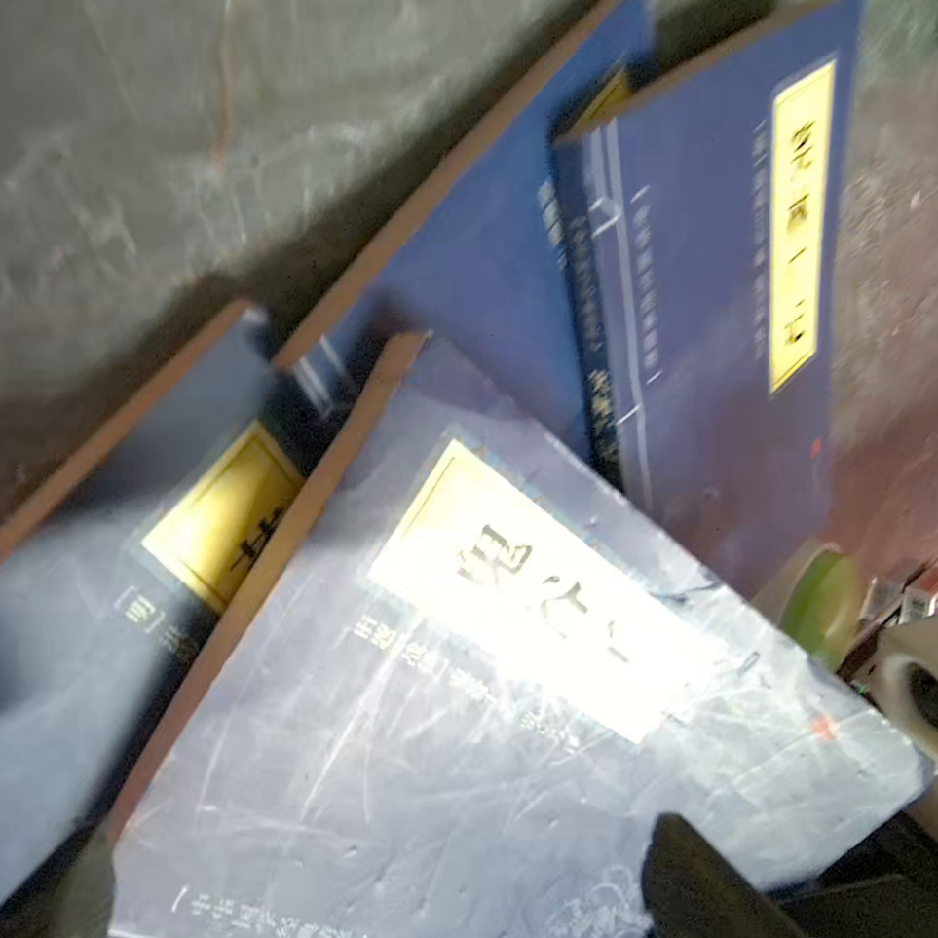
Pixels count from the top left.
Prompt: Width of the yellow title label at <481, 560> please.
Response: 2.9 cm

